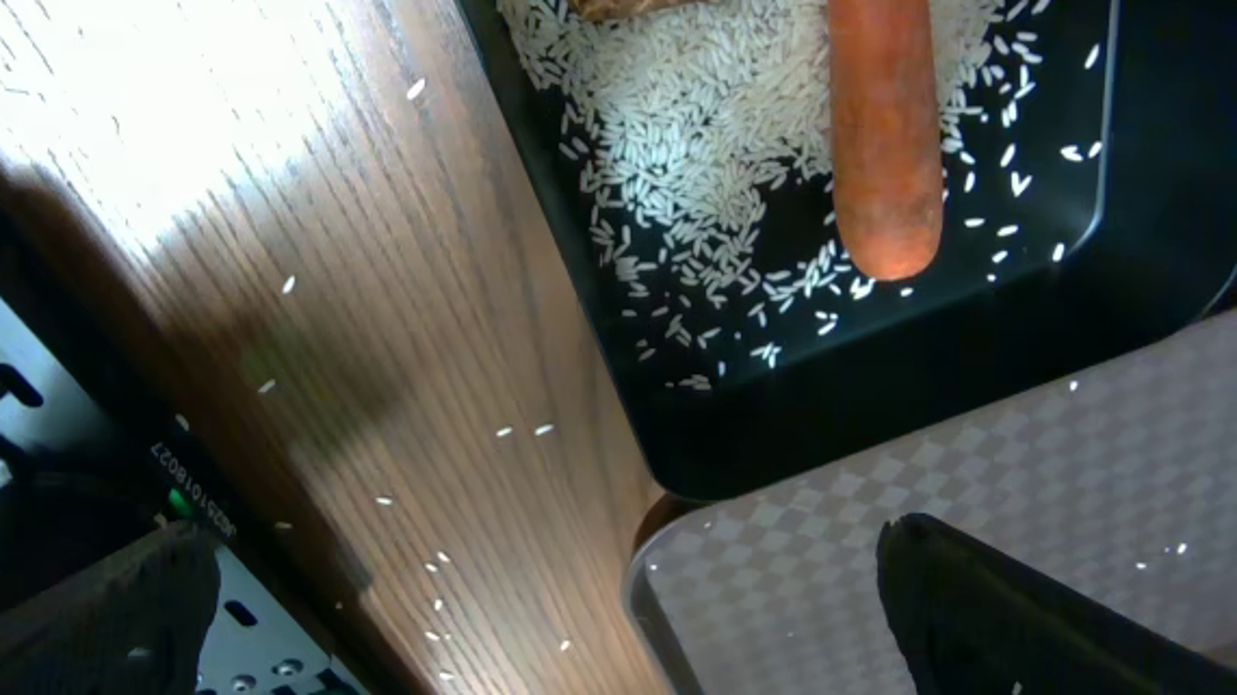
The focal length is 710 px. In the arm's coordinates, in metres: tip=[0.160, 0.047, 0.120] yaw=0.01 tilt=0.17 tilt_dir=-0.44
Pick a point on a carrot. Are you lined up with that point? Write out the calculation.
Carrot: at (887, 178)
Spot straight below the gripper: (478, 196)
Gap right in the picture ≈ 0.108 m
Gap up in the picture ≈ 0.012 m
Picture right, in the arm's axes = (cos(yaw), sin(yaw)) = (cos(0.01), sin(0.01)) = (1.000, 0.010)
Picture up, in the arm's axes = (-sin(yaw), cos(yaw)) = (-0.010, 1.000)
Move = gap right × picture right + gap up × picture up = 0.108 × (1.000, 0.010) + 0.012 × (-0.010, 1.000) = (0.108, 0.013) m
New position = tip + move = (0.160, 0.047) + (0.108, 0.013) = (0.268, 0.060) m
Length of the move = √(0.108² + 0.013²) = 0.109 m
Lined up (within 0.02 m)? 0.109 ≥ 0.02, so no
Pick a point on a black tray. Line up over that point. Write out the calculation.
Black tray: at (926, 356)
Spot straight below the gripper: (478, 196)
Gap right in the picture ≈ 0.151 m
Gap up in the picture ≈ -0.061 m
Picture right, in the arm's axes = (cos(yaw), sin(yaw)) = (cos(0.01), sin(0.01)) = (1.000, 0.010)
Picture up, in the arm's axes = (-sin(yaw), cos(yaw)) = (-0.010, 1.000)
Move = gap right × picture right + gap up × picture up = 0.151 × (1.000, 0.010) + (-0.061) × (-0.010, 1.000) = (0.152, -0.059) m
New position = tip + move = (0.160, 0.047) + (0.152, -0.059) = (0.312, -0.012) m
Length of the move = √(0.152² + (-0.059)²) = 0.163 m
Already lined up (within 0.02 m)? 0.163 ≥ 0.02, so no
